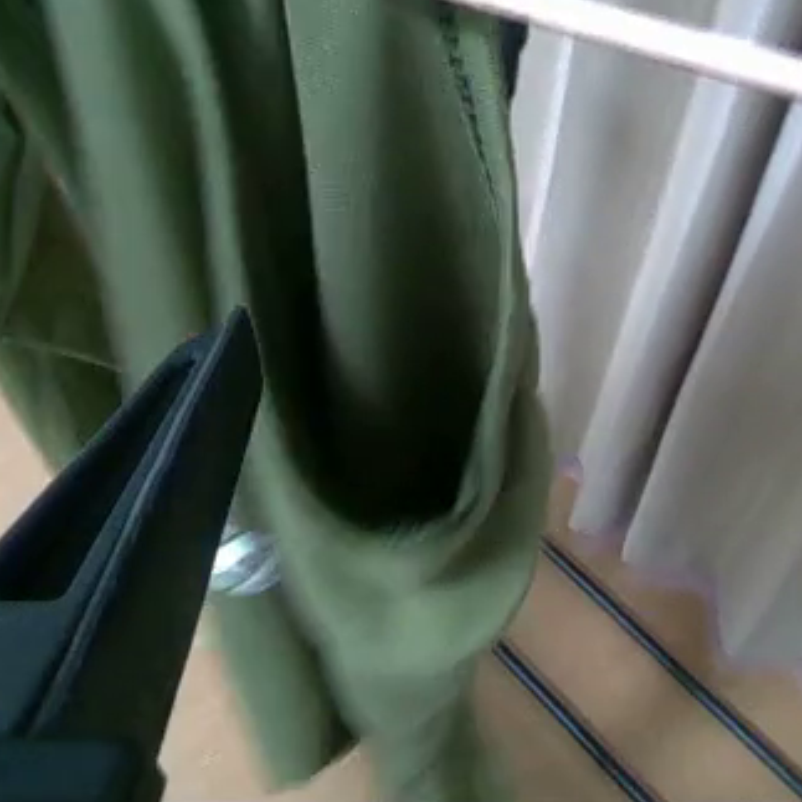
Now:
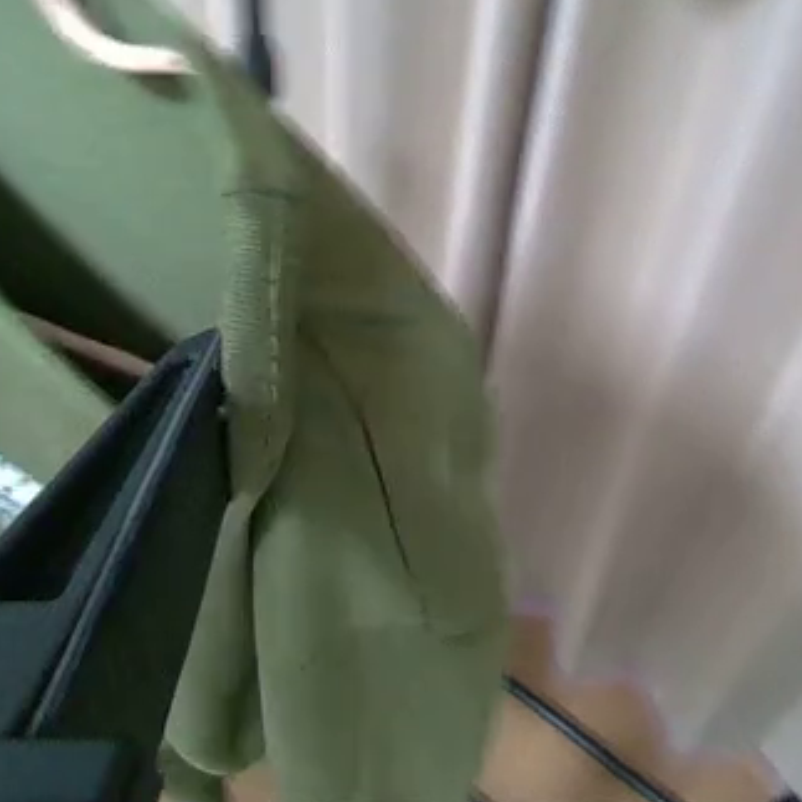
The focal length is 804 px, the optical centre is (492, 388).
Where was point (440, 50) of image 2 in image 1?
[705, 7]
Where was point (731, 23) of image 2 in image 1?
out of view
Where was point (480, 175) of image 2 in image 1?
[722, 143]
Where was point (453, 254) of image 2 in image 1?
[675, 224]
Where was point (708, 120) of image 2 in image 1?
out of view
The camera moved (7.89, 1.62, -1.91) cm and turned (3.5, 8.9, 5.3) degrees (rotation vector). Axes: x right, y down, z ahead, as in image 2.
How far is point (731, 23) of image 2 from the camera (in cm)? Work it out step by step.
Match in image 1: out of view, so can't triangulate
Depth by eye ≈ 52.8 cm
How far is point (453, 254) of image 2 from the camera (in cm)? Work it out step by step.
Match in image 1: (675, 224)
Lens distortion: small
With the camera's turn undone = (675, 224) rotated by (-3.5, -8.9, -5.3) degrees = (533, 268)
Disparity in x = 533 - 453 = 80 px
Pixels from centre = 533 - 492 = 41 px
Depth = (focal length · move right - pixels from centre · move ahead) / disparity = (804 · 7.89 - 41 · (-1.91)) / 80 = (6343.56 - (-78.31)) / 80 = 6421.87 / 80 = 80.3 cm
